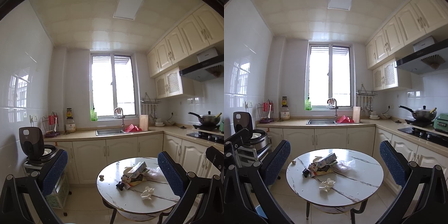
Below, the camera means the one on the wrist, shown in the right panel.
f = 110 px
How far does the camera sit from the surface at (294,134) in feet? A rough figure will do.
4
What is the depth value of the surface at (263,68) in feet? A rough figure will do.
5
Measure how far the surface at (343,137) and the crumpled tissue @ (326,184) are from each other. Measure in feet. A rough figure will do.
3
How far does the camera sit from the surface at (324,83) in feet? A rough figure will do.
6
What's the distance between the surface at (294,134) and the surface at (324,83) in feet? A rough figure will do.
4
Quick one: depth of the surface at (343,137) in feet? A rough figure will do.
4
